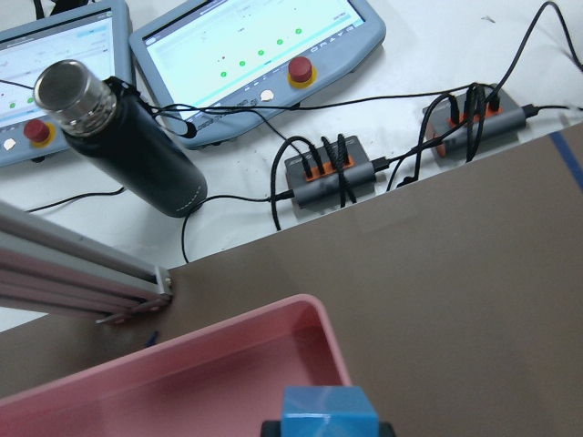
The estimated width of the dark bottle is seven centimetres.
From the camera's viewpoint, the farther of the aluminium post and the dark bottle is the dark bottle.
